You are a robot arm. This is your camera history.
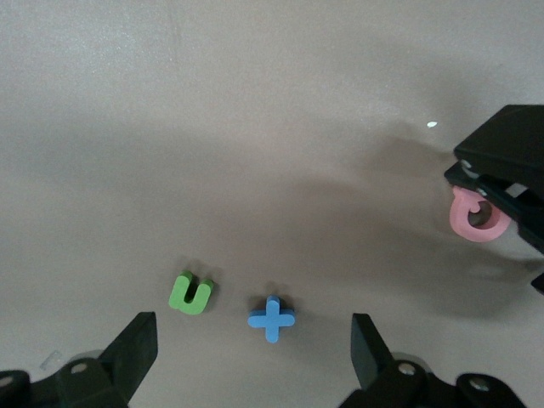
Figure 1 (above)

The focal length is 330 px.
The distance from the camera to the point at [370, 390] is 88 millimetres.
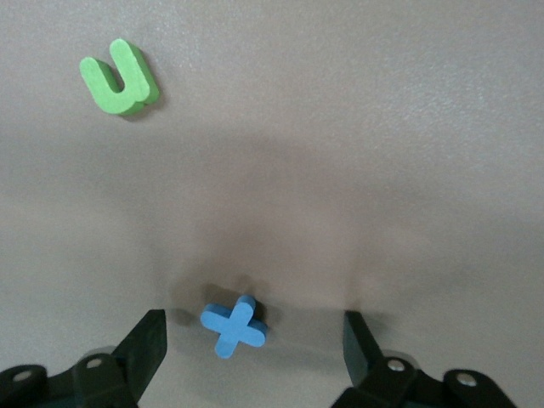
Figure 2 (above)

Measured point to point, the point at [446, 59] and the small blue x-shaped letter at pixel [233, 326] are 134 millimetres apart.
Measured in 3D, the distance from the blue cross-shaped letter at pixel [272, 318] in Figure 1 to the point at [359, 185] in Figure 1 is 99 millimetres.
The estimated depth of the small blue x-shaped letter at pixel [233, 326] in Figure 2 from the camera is 141 millimetres.
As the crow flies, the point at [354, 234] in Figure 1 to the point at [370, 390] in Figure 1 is 122 millimetres.
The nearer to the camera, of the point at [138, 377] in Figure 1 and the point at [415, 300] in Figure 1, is the point at [138, 377] in Figure 1.
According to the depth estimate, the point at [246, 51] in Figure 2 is 125 millimetres from the camera.
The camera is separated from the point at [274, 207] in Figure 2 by 137 millimetres.
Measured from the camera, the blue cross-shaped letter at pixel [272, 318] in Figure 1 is 209 millimetres away.
